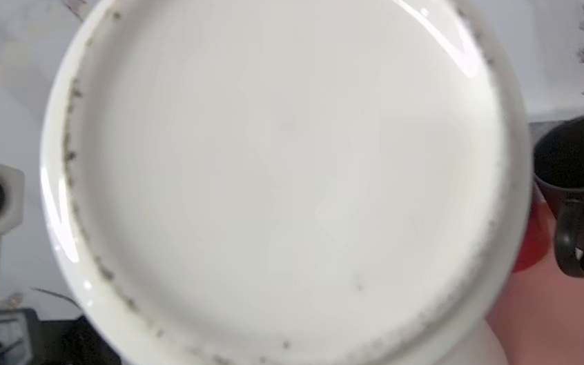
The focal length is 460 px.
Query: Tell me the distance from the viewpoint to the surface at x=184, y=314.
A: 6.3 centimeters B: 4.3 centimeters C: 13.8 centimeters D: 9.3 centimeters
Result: A
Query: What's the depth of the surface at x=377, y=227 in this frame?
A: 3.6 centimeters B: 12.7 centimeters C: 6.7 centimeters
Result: C
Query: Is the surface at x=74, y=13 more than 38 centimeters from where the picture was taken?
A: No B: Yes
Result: B
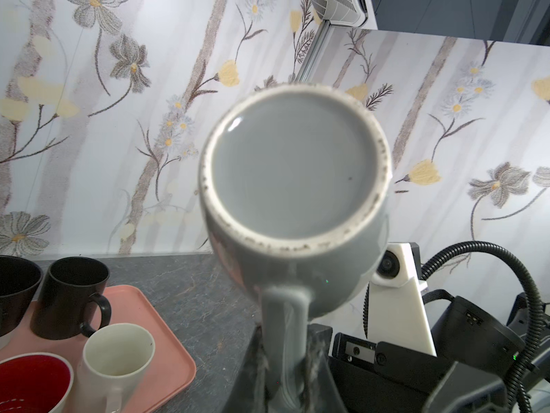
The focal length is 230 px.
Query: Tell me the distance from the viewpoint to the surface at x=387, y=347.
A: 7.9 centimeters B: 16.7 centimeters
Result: B
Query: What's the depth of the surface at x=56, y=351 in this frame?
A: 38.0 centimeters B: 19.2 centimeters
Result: A
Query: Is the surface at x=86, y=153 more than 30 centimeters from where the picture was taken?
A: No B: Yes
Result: B
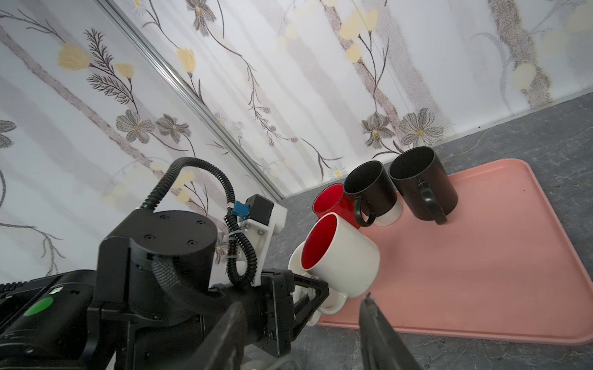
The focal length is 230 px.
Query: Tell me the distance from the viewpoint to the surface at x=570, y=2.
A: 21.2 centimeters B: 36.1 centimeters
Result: B
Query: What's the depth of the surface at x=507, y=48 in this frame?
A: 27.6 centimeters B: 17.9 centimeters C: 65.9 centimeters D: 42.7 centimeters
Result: D
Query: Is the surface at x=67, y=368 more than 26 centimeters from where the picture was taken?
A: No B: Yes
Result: A
